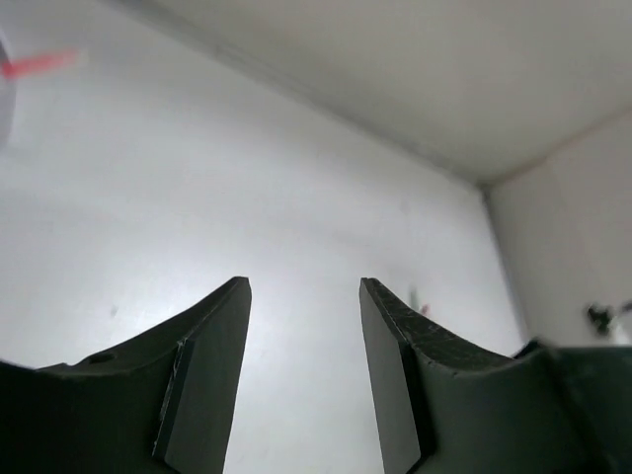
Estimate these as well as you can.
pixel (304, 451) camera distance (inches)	14
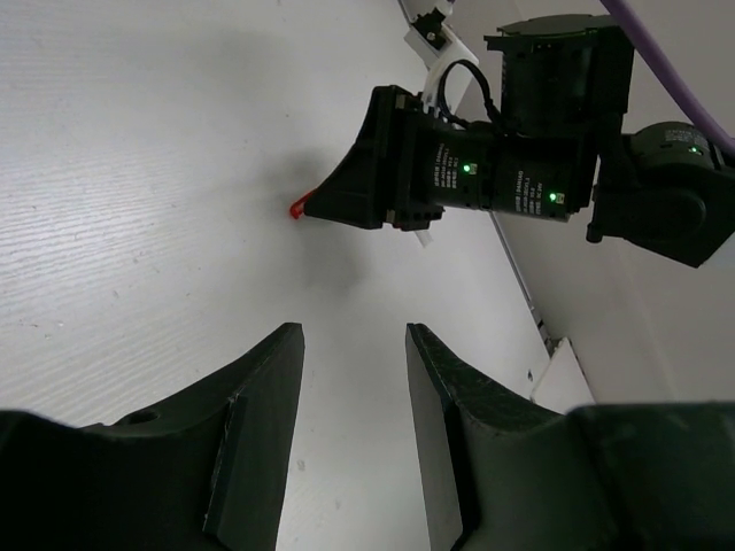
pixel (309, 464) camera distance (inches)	13
